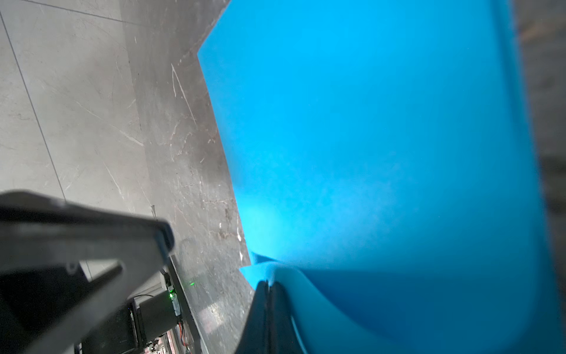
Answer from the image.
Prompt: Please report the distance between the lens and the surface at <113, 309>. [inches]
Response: 3.1

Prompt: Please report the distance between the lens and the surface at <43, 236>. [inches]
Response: 2.7

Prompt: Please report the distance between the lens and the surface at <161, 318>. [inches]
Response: 13.7

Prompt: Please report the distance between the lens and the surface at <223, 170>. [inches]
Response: 4.8

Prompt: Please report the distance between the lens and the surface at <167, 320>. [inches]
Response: 13.8

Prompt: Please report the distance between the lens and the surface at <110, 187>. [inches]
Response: 21.0

